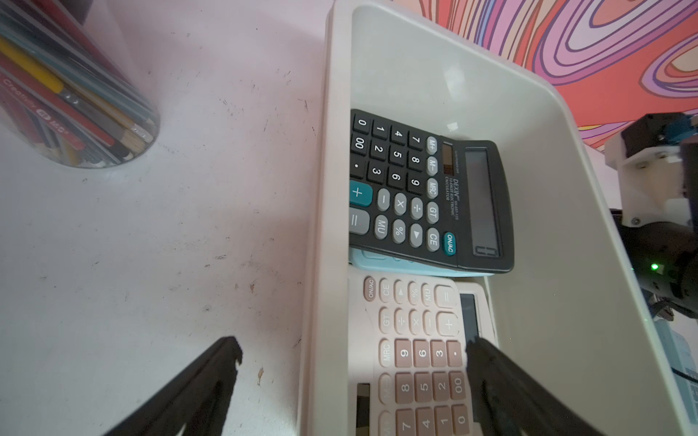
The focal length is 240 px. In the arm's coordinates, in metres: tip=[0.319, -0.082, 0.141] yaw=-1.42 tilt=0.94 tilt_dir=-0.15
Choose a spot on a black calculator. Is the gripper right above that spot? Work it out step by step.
Black calculator: pixel (416, 189)
Going straight down, the gripper lands at: (338, 349)
Gap right in the image ≈ 0.076 m
Gap up in the image ≈ 0.107 m
Image right, in the arm's axes = (cos(yaw), sin(yaw)) = (cos(-1.42), sin(-1.42)) = (0.150, -0.989)
Image up, in the arm's axes = (-sin(yaw), cos(yaw)) = (0.989, 0.150)
Move = gap right · image right + gap up · image up = 0.076 · (0.150, -0.989) + 0.107 · (0.989, 0.150) = (0.117, -0.059) m
Target = tip + move = (0.319, -0.082) + (0.117, -0.059) = (0.436, -0.141) m
Length of the move = √(0.117² + (-0.059)²) = 0.131 m
Lined up (within 0.02 m)? 0.131 ≥ 0.02, so no
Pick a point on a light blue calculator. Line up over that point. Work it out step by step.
Light blue calculator: pixel (400, 267)
Going straight down, the gripper lands at: (338, 349)
Gap right in the image ≈ 0.077 m
Gap up in the image ≈ 0.052 m
Image right, in the arm's axes = (cos(yaw), sin(yaw)) = (cos(-1.42), sin(-1.42)) = (0.150, -0.989)
Image up, in the arm's axes = (-sin(yaw), cos(yaw)) = (0.989, 0.150)
Move = gap right · image right + gap up · image up = 0.077 · (0.150, -0.989) + 0.052 · (0.989, 0.150) = (0.063, -0.068) m
Target = tip + move = (0.319, -0.082) + (0.063, -0.068) = (0.382, -0.150) m
Length of the move = √(0.063² + (-0.068)²) = 0.093 m
Lined up before moving (within 0.02 m)? 0.093 ≥ 0.02, so no
